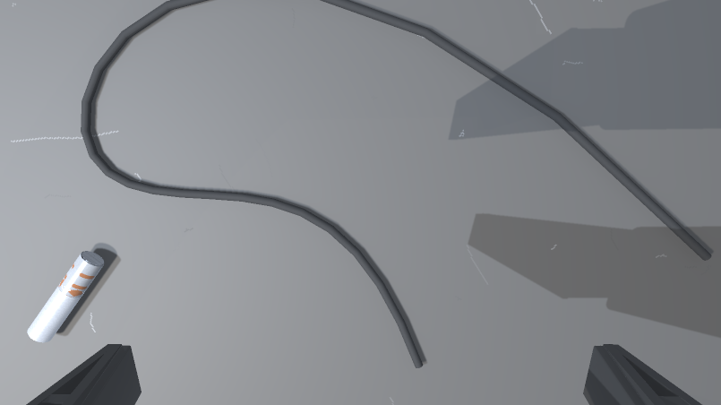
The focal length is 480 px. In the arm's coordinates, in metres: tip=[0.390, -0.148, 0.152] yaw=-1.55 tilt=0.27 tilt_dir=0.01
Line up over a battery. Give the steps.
Battery: pixel (65, 297)
Going straight down, the gripper lands at: (357, 244)
Offset right in the image ≈ -0.125 m
Offset up in the image ≈ -0.019 m
Image right, in the arm's axes = (cos(yaw), sin(yaw)) = (cos(-1.55), sin(-1.55)) = (0.021, -1.000)
Image up, in the arm's axes = (-sin(yaw), cos(yaw)) = (1.000, 0.021)
Move = offset right * image right + offset up * image up = -0.125 * (0.021, -1.000) + (-0.019) * (1.000, 0.021) = (-0.022, 0.125) m
Goal = tip + move = (0.390, -0.148) + (-0.022, 0.125) = (0.368, -0.023) m
Distance to move = sqrt((-0.022)^2 + 0.125^2) = 0.127 m
Lined up before moving (within 0.02 m)? 0.127 >= 0.02, so no
